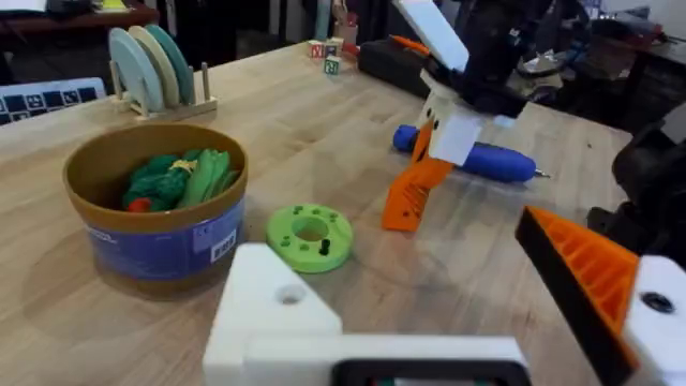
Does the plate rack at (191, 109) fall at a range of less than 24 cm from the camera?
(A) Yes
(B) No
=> B
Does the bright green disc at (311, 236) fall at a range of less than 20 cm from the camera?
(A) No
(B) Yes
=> A
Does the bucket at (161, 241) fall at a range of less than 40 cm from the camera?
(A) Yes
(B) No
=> A
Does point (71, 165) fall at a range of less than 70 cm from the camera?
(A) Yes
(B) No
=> A
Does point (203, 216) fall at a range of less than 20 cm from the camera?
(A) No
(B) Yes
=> A
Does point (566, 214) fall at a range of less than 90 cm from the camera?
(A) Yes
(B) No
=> A
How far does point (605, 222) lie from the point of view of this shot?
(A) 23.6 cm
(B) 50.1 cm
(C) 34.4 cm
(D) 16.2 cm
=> B
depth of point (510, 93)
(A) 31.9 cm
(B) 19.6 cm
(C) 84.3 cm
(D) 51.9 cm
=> A
